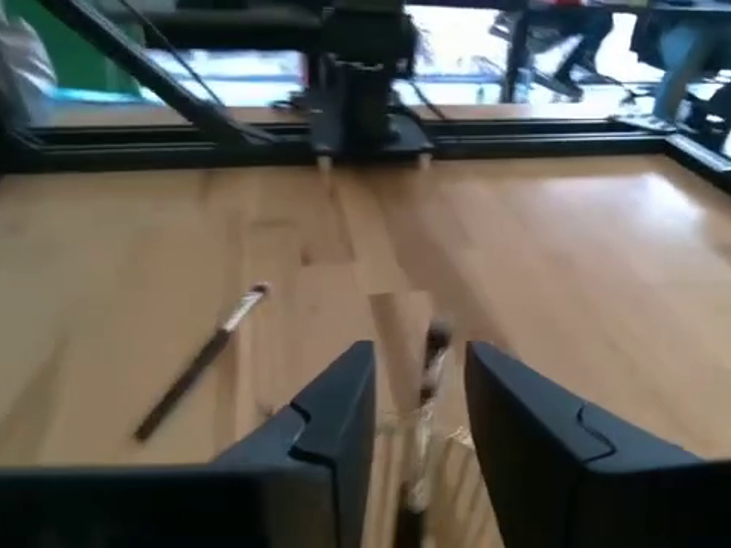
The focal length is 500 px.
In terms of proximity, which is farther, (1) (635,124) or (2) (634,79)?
(2) (634,79)

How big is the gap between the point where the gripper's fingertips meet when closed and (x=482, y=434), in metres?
0.022

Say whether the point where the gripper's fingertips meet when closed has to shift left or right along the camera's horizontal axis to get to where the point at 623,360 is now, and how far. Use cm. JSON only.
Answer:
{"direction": "right", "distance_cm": 15.1}

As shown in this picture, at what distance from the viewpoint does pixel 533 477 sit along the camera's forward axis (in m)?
0.070

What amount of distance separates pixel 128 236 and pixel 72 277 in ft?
0.195

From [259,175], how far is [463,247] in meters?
0.223

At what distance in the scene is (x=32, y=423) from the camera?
0.259m

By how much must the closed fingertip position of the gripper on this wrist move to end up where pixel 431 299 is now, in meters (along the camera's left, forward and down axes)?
(-0.033, 0.245, -0.001)

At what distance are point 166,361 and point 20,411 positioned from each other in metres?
0.075

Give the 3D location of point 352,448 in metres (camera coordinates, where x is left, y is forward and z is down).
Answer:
(0.002, 0.069, 0.025)

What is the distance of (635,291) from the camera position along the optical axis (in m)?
0.370

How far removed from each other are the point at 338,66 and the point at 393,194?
0.139 m

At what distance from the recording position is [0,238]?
1.293 ft

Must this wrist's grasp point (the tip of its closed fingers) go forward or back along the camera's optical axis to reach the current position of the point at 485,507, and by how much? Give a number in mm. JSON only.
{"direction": "forward", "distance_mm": 122}

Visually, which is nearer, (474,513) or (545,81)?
(474,513)

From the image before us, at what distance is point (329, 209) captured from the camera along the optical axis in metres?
0.451

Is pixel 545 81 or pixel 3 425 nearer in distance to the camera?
pixel 3 425

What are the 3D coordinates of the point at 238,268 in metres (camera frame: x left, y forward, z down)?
(0.095, 0.376, -0.004)

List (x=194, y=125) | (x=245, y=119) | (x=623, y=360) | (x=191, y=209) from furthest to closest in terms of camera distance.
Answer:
(x=245, y=119)
(x=194, y=125)
(x=191, y=209)
(x=623, y=360)

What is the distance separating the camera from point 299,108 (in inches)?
25.18

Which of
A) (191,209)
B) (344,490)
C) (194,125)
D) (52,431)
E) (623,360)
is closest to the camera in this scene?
(344,490)

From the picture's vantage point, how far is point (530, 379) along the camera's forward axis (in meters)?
0.083

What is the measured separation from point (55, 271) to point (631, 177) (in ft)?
1.829

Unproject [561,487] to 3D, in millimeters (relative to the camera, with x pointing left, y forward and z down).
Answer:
(-25, 62, 28)

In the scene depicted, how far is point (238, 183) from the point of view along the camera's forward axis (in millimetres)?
485

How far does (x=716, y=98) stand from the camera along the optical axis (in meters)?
2.811

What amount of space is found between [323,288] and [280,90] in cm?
44.6
